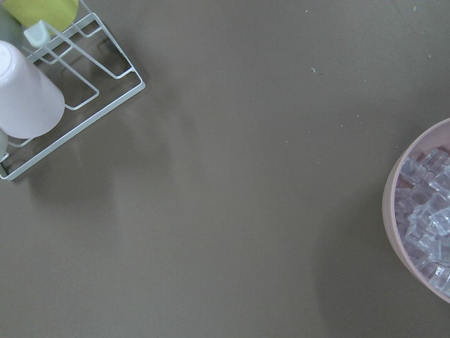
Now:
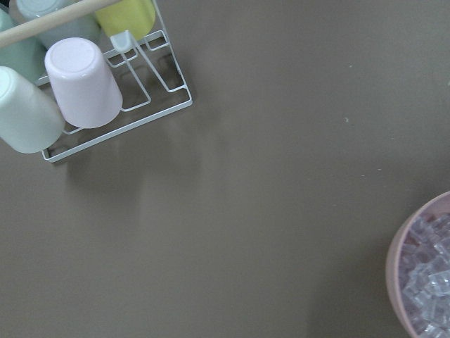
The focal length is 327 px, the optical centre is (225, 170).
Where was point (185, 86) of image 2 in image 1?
[132, 68]
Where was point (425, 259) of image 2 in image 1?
[422, 200]
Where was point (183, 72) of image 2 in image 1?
[127, 54]
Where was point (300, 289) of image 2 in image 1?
[299, 257]
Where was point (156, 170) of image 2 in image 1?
[123, 167]
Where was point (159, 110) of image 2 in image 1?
[111, 101]
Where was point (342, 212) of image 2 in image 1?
[328, 168]
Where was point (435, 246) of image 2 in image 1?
[430, 184]
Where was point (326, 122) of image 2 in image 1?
[293, 77]
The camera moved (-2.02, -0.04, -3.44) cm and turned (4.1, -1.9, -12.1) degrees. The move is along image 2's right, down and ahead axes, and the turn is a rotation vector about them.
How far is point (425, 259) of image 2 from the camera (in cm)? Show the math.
In image 1: (422, 200)
Lens distortion: small
Corrected for the turn = (422, 200) rotated by (-4.1, 1.9, 12.1) degrees = (426, 268)
Disparity in y = 268 - 259 = 9 px, too small to triangulate
Estimated depth ≈ 38.1 cm
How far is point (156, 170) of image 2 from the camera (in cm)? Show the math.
In image 1: (123, 167)
Lens distortion: small
Corrected for the turn = (123, 167) rotated by (-4.1, 1.9, 12.1) degrees = (135, 170)
Disparity in x = 135 - 156 = -21 px
Pixels from centre = 135 - 225 = -90 px
Depth = (focal length × move right - pixels from centre × move ahead) / disparity = (327 × (-2.02) - (-90) × (-3.44)) / (-21) = (-660.54 - 309.6) / (-21) = -970.14 / (-21) = 46.2 cm
